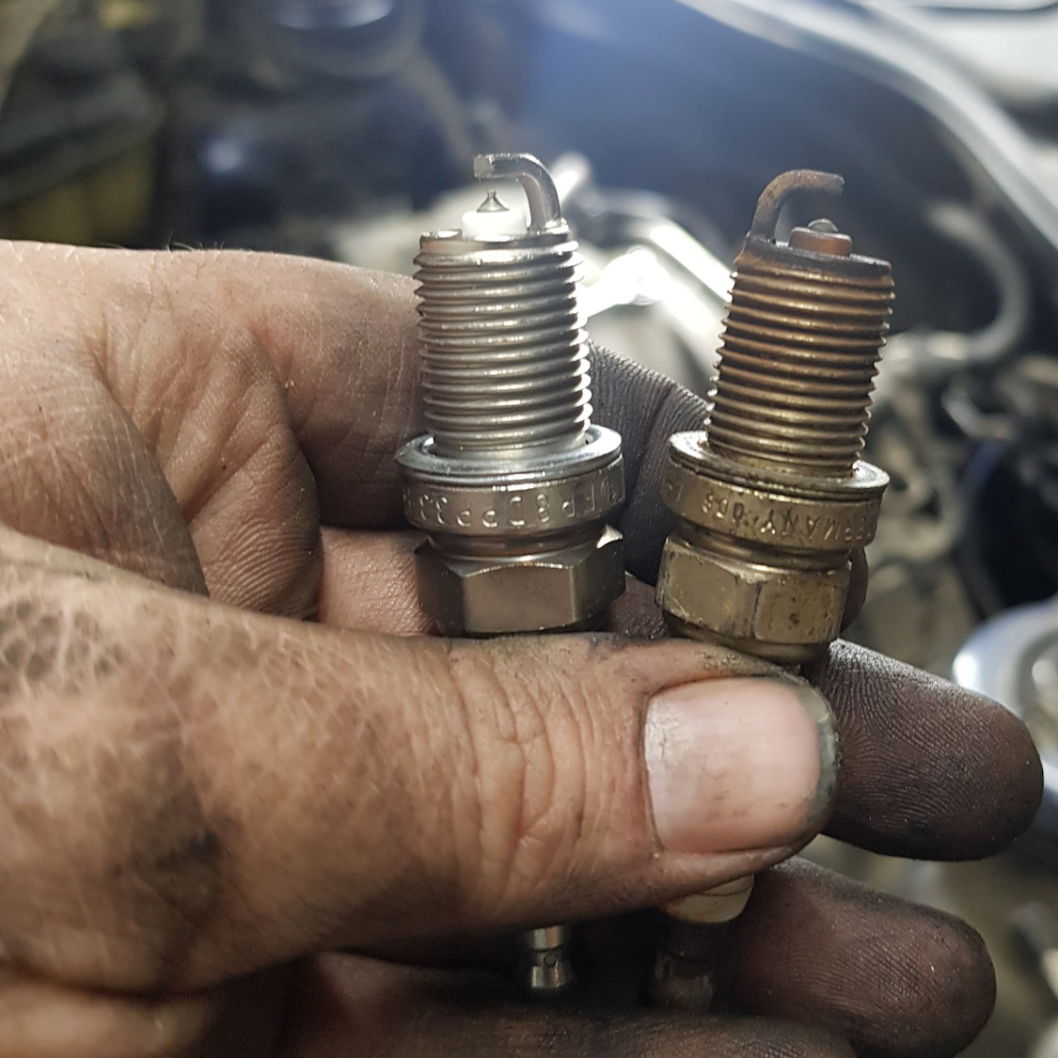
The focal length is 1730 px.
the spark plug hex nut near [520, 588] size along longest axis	18 millimeters.
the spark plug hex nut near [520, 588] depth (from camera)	148 millimeters.
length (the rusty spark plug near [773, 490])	70 millimeters.
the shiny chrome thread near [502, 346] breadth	14 millimeters.
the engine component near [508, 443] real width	19 millimeters.
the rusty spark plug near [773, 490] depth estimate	142 millimeters.
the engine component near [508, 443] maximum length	72 millimeters.
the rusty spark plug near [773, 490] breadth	17 millimeters.
